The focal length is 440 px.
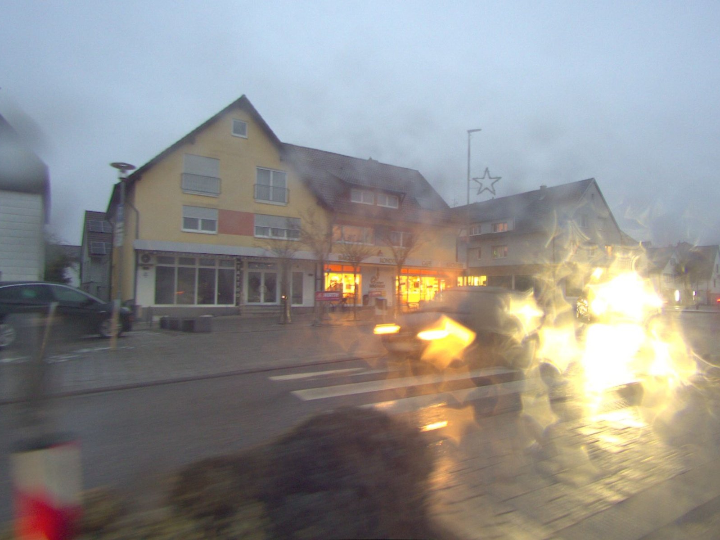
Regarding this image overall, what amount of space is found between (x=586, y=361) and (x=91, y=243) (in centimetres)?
5046

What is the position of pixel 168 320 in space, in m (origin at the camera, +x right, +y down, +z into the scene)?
(-7.56, 1.92, 17.96)

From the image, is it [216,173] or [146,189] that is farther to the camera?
[216,173]

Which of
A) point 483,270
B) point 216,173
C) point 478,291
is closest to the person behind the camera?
point 478,291

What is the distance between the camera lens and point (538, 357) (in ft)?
27.7

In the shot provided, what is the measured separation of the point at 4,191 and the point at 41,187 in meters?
1.45

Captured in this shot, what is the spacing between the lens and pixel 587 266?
44377 mm

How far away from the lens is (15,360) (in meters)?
7.83

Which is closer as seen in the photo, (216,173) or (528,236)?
(216,173)

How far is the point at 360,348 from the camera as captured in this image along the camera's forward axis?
9.16 meters

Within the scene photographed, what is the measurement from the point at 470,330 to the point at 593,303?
13.1 metres

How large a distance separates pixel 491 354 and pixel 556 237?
1493 inches

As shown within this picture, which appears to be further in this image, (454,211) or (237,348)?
(454,211)

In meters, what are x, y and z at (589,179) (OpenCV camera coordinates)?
(23.76, -8.96, 44.77)

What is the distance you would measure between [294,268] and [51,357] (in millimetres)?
20885

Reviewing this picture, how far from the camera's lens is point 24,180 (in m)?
22.7

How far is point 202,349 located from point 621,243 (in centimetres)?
5246

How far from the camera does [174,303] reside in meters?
25.1

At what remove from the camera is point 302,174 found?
28844 mm

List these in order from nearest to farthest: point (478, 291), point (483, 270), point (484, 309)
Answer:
1. point (484, 309)
2. point (478, 291)
3. point (483, 270)

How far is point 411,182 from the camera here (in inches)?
1516

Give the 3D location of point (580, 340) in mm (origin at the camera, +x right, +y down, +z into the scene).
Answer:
(5491, 1685, 10772)

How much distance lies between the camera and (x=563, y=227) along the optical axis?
4233 cm
